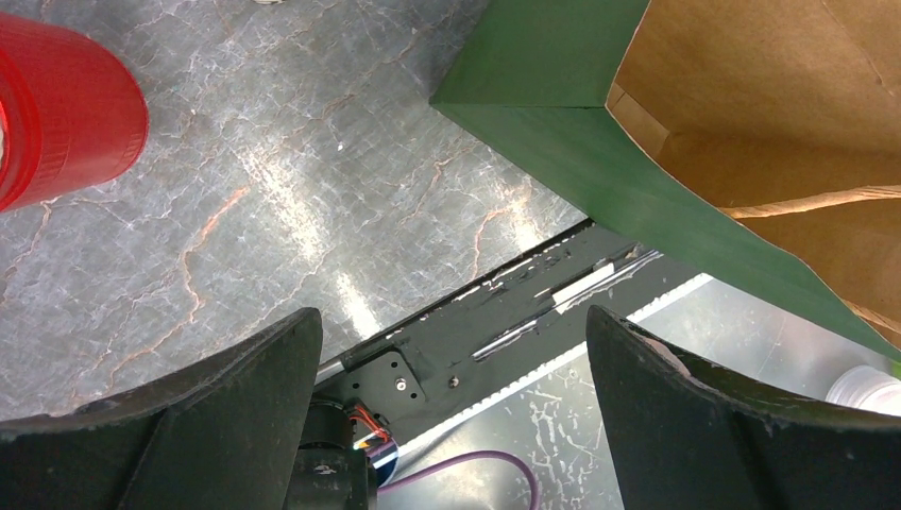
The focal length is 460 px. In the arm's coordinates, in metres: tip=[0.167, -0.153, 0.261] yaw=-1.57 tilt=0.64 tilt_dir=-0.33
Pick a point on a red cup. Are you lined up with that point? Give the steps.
Red cup: pixel (58, 107)
Where the gripper would land if lowered vertically: (382, 197)
Gap right in the picture ≈ -0.164 m
Gap up in the picture ≈ 0.068 m
Picture right, in the arm's axes = (cos(yaw), sin(yaw)) = (cos(-1.57), sin(-1.57)) = (0.001, -1.000)
Picture up, in the arm's axes = (-sin(yaw), cos(yaw)) = (1.000, 0.001)
Move = gap right * picture right + gap up * picture up = -0.164 * (0.001, -1.000) + 0.068 * (1.000, 0.001) = (0.068, 0.164) m
Target = tip + move = (0.167, -0.153) + (0.068, 0.164) = (0.235, 0.011) m
Length of the move = sqrt(0.068^2 + 0.164^2) = 0.178 m
Lined up (within 0.02 m)? 0.178 >= 0.02, so no
